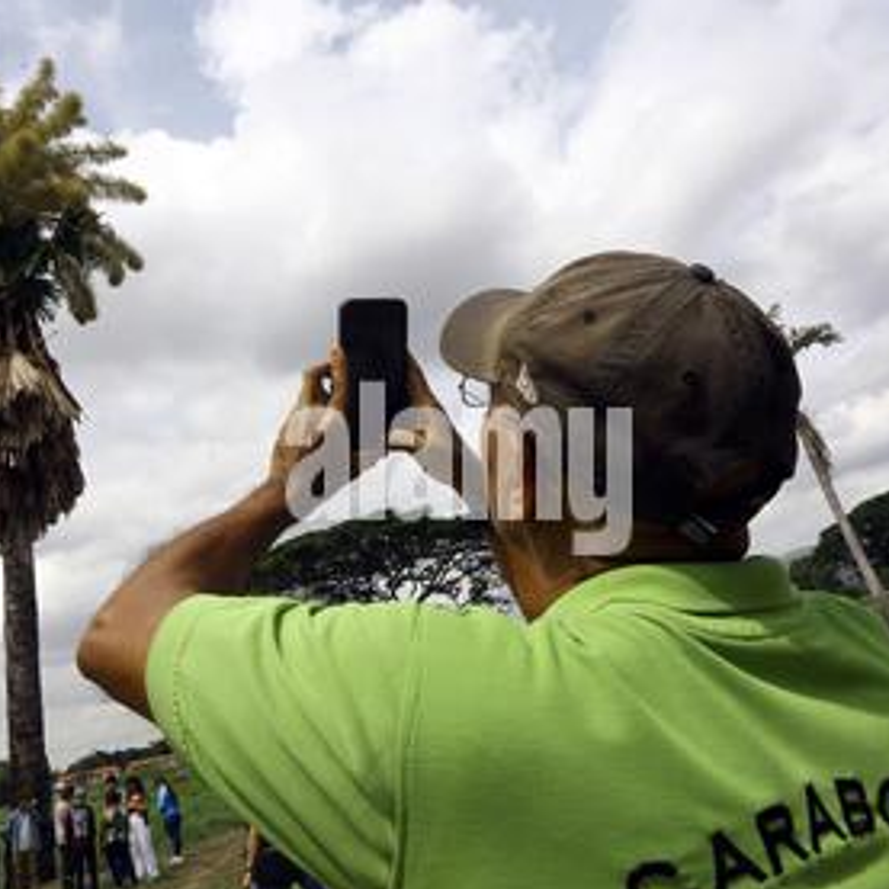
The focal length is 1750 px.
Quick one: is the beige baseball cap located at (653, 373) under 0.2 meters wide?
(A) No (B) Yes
B
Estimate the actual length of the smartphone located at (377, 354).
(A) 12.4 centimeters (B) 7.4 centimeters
A
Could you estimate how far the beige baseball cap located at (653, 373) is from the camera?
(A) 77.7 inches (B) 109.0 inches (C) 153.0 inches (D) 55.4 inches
D
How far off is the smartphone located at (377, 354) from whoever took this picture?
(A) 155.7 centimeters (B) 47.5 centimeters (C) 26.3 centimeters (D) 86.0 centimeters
A
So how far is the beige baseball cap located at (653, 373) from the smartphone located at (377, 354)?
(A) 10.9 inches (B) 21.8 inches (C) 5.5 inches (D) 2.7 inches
A
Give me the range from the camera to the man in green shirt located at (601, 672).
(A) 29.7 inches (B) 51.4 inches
B
